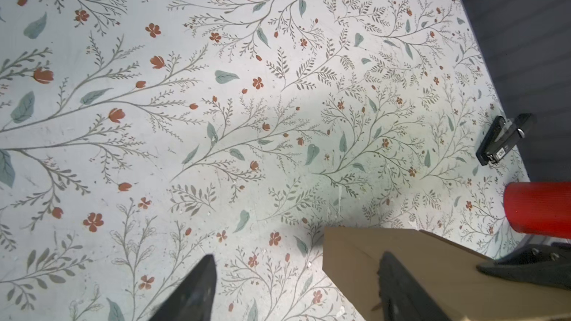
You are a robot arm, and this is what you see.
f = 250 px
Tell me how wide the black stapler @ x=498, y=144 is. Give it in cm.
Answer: 7.3
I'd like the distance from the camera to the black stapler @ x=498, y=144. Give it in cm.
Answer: 52.4
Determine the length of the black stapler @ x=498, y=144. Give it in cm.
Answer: 14.8
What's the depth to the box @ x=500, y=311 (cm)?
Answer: 14.7
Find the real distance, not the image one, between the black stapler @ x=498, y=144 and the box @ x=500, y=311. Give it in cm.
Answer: 49.1
